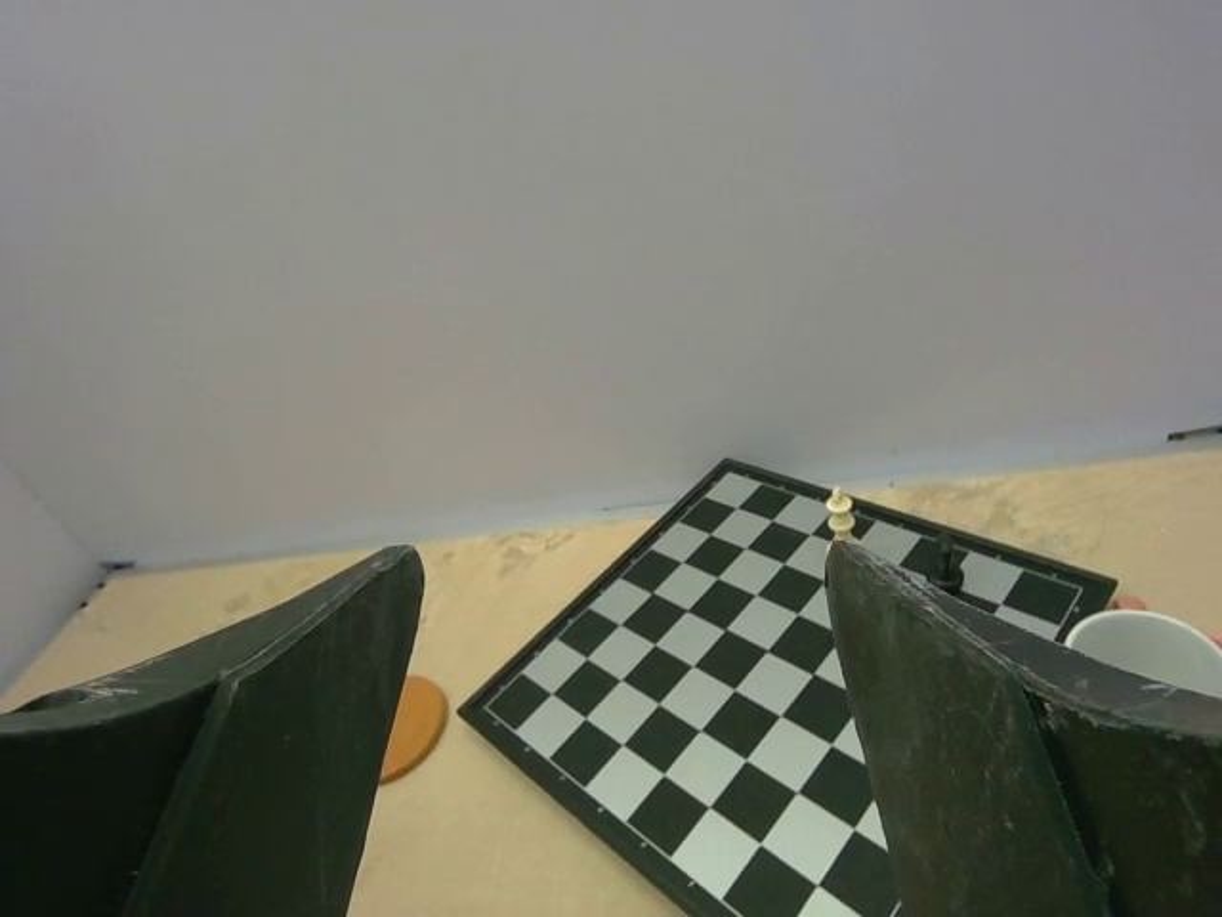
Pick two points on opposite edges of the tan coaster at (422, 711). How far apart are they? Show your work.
Actual span ≈ 7.2 cm
Edge pixels: (407, 771), (430, 680)
Span in the image = √((430 - 407)² + (771 - 680)²) = 94 px
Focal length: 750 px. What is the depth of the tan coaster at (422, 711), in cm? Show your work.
Distance = focal length × actual span / span in the image = 750 × 7.2 / 94 = 57.4 cm
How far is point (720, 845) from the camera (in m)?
0.405
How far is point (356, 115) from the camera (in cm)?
53.6
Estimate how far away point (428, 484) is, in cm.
74.4
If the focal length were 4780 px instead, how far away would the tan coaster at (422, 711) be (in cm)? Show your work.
Distance = focal length × actual span / span in the image = 4780 × 7.2 / 94 = 366.1 cm
